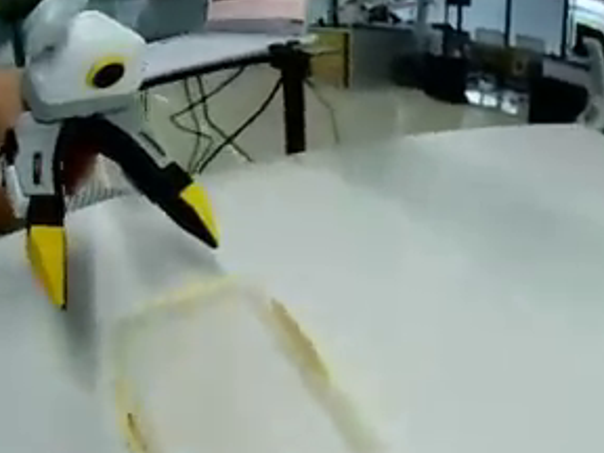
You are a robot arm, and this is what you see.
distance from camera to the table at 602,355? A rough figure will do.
10 in.
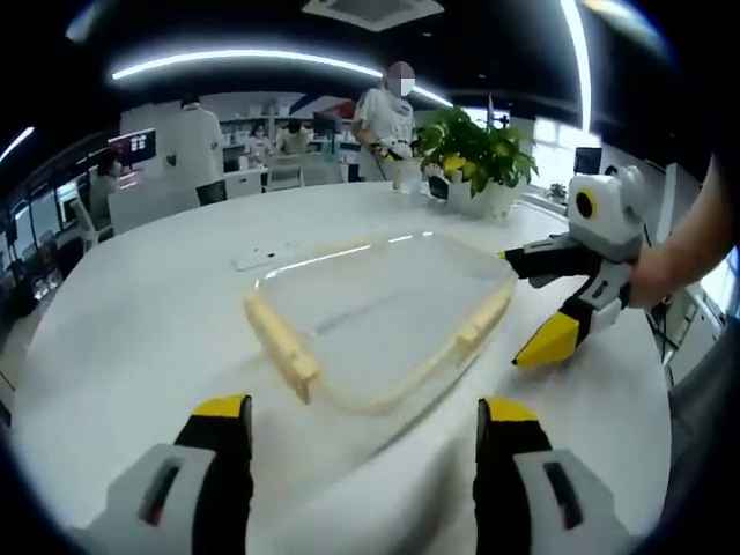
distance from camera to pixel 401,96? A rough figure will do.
45 in.
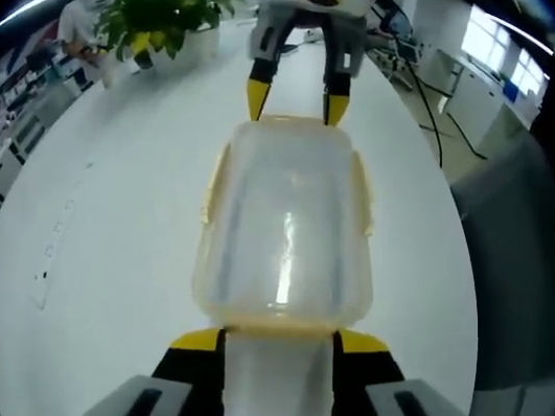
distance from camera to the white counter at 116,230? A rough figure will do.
9 in.
